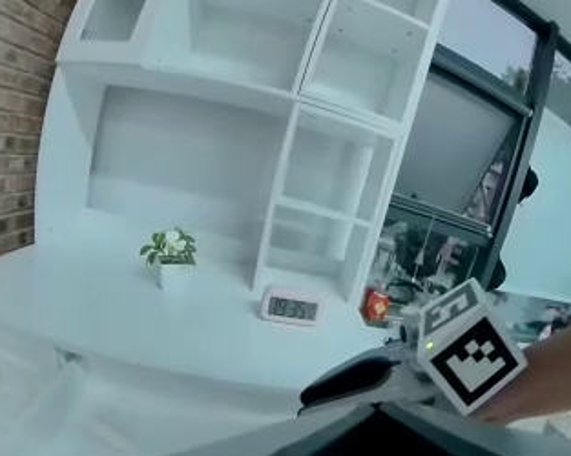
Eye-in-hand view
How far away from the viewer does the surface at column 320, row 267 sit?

0.97 meters from the camera.

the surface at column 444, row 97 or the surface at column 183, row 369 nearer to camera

The surface at column 183, row 369.

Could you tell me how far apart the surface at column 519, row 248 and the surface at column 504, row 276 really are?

It comes to 0.23 meters.

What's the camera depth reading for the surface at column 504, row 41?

Roughly 1.22 meters.

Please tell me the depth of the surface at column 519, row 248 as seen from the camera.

Looks like 1.37 meters.

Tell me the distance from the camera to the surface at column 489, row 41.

Approximately 1.23 meters.

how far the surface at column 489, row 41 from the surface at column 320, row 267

Somewhere around 1.68 meters.

